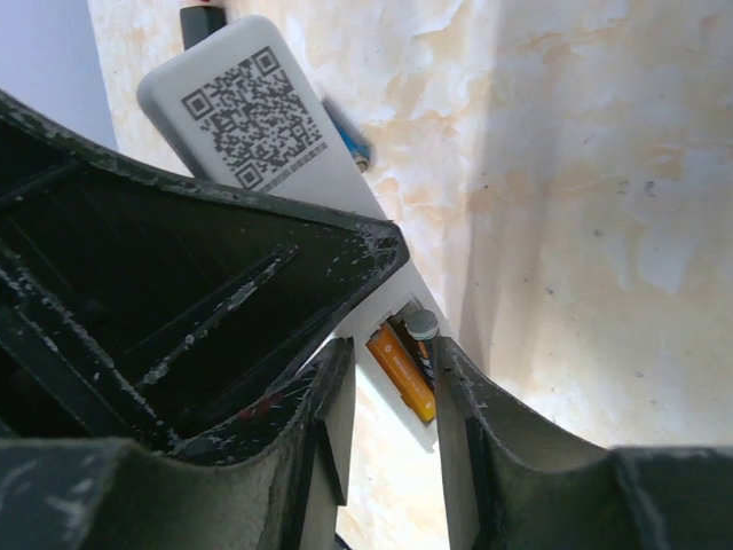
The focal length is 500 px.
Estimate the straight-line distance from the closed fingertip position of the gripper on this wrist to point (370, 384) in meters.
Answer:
0.020

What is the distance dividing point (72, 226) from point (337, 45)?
0.152 meters

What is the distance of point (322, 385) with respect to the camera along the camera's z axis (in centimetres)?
10.2

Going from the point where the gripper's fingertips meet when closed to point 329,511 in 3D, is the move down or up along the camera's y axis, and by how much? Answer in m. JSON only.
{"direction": "down", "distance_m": 0.022}

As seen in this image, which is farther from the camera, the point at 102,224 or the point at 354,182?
the point at 354,182

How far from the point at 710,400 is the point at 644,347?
0.069 feet

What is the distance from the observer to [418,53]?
0.176m

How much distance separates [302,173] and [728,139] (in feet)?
0.337

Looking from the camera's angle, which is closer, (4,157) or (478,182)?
(4,157)

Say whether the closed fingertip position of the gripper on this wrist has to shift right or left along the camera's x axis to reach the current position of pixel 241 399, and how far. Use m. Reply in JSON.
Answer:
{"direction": "left", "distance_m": 0.037}

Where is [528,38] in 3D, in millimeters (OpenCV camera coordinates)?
(47, -69, 141)

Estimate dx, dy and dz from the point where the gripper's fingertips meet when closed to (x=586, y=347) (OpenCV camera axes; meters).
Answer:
(0.062, 0.002, 0.002)

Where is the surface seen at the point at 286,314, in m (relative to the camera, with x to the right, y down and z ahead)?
(-0.020, 0.010, 0.126)

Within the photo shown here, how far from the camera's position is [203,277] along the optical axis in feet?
0.369

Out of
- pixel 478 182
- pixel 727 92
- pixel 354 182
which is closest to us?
pixel 727 92

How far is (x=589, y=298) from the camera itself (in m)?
0.146

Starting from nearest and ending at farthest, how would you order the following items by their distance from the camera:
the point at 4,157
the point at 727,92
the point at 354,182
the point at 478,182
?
the point at 4,157
the point at 727,92
the point at 354,182
the point at 478,182

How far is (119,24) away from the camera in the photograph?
1.401ft

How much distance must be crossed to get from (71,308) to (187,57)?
0.059 meters

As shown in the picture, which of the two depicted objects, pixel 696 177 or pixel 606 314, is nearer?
pixel 696 177

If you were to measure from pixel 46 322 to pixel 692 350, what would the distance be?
14.6 cm

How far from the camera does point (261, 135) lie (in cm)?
12.2

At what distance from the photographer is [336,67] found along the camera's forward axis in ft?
0.706

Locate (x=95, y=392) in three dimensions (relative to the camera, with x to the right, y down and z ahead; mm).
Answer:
(-48, 21, 92)

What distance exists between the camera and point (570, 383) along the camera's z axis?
159 millimetres

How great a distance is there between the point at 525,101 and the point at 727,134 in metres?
0.057

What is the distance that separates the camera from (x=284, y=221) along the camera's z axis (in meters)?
0.122
